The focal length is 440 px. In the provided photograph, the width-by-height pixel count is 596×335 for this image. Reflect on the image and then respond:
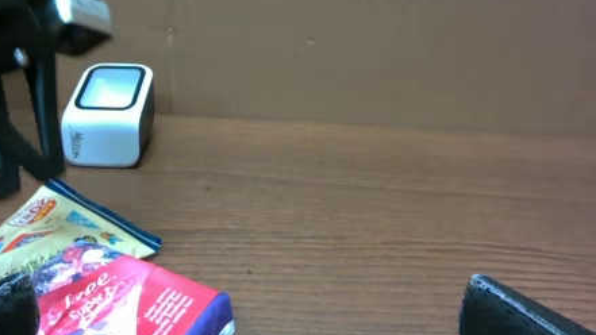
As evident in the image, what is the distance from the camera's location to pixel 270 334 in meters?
0.311

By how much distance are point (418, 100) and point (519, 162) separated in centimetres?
15.0

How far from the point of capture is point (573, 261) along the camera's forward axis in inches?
16.16

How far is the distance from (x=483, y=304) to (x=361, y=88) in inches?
21.76

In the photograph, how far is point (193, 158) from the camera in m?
0.522

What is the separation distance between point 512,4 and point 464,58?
0.277ft

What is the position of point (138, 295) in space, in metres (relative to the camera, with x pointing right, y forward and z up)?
(-0.095, 0.256, -0.076)

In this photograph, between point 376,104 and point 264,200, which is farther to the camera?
point 376,104

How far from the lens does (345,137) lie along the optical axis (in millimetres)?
603

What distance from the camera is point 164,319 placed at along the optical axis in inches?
9.61

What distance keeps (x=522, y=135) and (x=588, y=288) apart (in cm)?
30.8

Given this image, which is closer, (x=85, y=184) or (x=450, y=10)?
(x=85, y=184)

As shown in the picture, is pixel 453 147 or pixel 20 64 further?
pixel 453 147

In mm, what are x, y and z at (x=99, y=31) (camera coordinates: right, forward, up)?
(-127, 263, 87)

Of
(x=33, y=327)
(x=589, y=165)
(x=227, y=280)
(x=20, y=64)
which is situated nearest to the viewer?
(x=33, y=327)

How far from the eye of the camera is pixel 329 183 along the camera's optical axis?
0.493 metres

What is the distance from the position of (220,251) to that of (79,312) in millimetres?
152

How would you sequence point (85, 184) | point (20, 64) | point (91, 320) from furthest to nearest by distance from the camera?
point (85, 184), point (91, 320), point (20, 64)

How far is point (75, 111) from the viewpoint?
46.9 centimetres

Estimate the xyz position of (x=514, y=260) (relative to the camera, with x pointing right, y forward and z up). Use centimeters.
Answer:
(18.4, 40.5, -7.9)

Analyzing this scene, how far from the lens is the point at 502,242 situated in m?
0.425

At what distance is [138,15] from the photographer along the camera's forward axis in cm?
57.0

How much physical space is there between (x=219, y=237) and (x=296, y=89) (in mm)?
294
